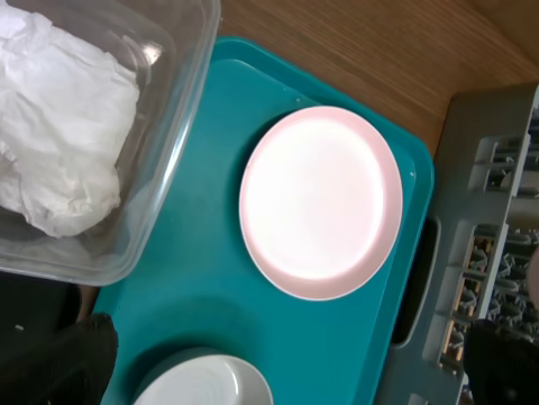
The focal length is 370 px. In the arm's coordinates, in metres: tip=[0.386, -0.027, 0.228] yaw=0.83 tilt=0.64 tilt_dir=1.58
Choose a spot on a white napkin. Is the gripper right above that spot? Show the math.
White napkin: pixel (33, 113)
Where the gripper would land: (155, 232)
Gap right in the image ≈ -0.078 m
Gap up in the image ≈ 0.084 m
Image right, in the arm's axes = (cos(yaw), sin(yaw)) = (cos(0.83), sin(0.83)) = (0.675, 0.738)
Image up, in the arm's axes = (-sin(yaw), cos(yaw)) = (-0.738, 0.675)
Move = gap right * image right + gap up * image up = -0.078 * (0.675, 0.738) + 0.084 * (-0.738, 0.675) = (-0.115, -0.001) m
Goal = tip + move = (0.386, -0.027) + (-0.115, -0.001) = (0.271, -0.028) m
Length of the move = sqrt((-0.115)^2 + (-0.001)^2) = 0.115 m
Lined up (within 0.02 m)? 0.115 >= 0.02, so no
